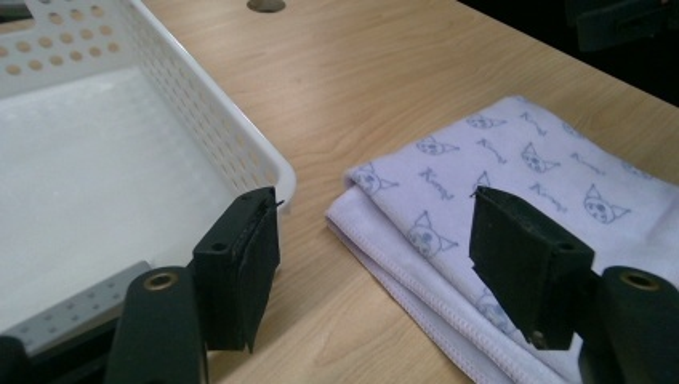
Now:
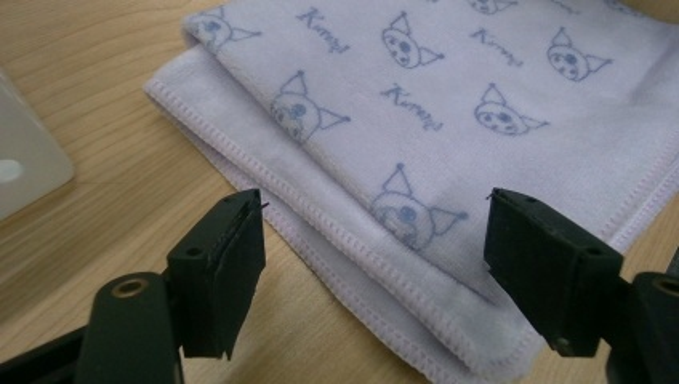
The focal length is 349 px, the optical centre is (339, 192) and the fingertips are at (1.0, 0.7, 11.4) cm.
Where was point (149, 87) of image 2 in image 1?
[330, 213]
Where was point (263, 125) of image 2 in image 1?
[399, 242]
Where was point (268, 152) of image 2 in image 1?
[404, 260]
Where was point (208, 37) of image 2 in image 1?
[367, 185]
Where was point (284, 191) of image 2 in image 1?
[415, 287]
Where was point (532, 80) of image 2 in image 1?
[575, 222]
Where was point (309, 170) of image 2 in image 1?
[433, 275]
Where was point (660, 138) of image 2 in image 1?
[668, 271]
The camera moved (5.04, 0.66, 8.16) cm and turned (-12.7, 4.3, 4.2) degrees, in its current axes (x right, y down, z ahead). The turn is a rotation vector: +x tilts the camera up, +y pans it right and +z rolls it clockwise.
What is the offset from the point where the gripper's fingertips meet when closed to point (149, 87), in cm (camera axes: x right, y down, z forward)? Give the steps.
In image 1: (330, 213)
Lens distortion: small
Without the rotation = (330, 213) rotated by (12.7, -4.3, -4.2) degrees = (302, 137)
Parallax in x = 302 - 149 = 153 px
Pixels from centre = 302 - 339 = -37 px
Depth = (focal length × move right - pixels from centre × move ahead) / parallax = (349 × 5.04 - (-37) × 8.16) / 153 = (1758.96 - (-301.92)) / 153 = 2060.88 / 153 = 13.5 cm
Right of the camera = (x - centre x) × depth / focal length = (149 - 339) × 13.5 / 349 = -7.3 cm
Down from the camera = (y - centre y) × depth / focal length = (87 - 192) × 13.5 / 349 = -4.1 cm
From the fingertips = (right, down, depth) - fingertips = (-7.3, -4.1, 13.5) - (1.0, 0.7, 11.4) = (-8.3, -4.8, 2.1) cm
Is that point where the fingertips would close? no
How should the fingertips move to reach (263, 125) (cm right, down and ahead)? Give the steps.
In image 1: (399, 242)
Lens distortion: small
Without the rotation = (399, 242) rotated by (12.7, -4.3, -4.2) degrees = (373, 161)
Parallax in x = 373 - 263 = 110 px
Pixels from centre = 373 - 339 = 34 px
Depth = (focal length × move right - pixels from centre × move ahead) / parallax = (349 × 5.04 - 34 × 8.16) / 110 = (1758.96 - 277.44) / 110 = 1481.52 / 110 = 13.5 cm
Right of the camera = (x - centre x) × depth / focal length = (263 - 339) × 13.5 / 349 = -2.9 cm
Down from the camera = (y - centre y) × depth / focal length = (125 - 192) × 13.5 / 349 = -2.6 cm
From the fingertips = (right, down, depth) - fingertips = (-2.9, -2.6, 13.5) - (1.0, 0.7, 11.4) = (-3.9, -3.3, 2.1) cm
Is that point where the fingertips would close? no
